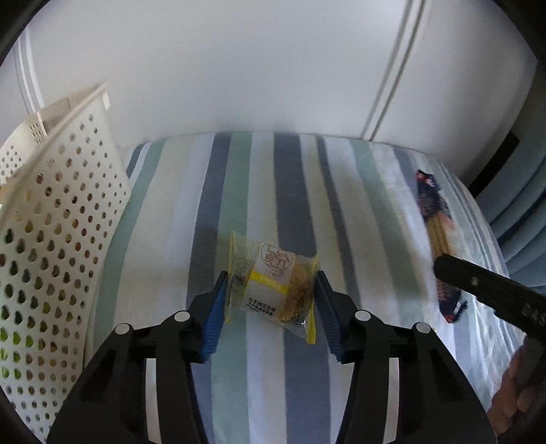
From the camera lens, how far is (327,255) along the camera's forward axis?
0.502 ft

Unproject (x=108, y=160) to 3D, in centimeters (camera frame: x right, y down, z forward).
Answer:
(-11.6, -4.5, 11.2)

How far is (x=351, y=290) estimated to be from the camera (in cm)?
14.1

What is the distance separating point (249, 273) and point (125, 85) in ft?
0.694

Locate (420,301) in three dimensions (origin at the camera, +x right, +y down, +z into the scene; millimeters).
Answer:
(131, 67, 140)

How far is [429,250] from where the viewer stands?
168 mm

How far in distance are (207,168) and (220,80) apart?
0.088 m

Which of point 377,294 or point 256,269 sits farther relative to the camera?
point 377,294

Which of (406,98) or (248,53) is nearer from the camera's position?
(248,53)

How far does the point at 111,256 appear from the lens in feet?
0.421

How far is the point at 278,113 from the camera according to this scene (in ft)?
0.673

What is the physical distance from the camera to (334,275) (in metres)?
0.146

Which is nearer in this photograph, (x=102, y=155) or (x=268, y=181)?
(x=102, y=155)

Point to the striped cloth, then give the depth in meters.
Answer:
(164, 191), 0.165 meters

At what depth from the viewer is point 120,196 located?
0.139 meters

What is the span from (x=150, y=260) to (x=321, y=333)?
130 millimetres

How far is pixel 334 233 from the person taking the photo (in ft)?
0.538

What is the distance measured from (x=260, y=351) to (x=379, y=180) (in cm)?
20.2

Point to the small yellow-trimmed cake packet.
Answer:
(273, 285)
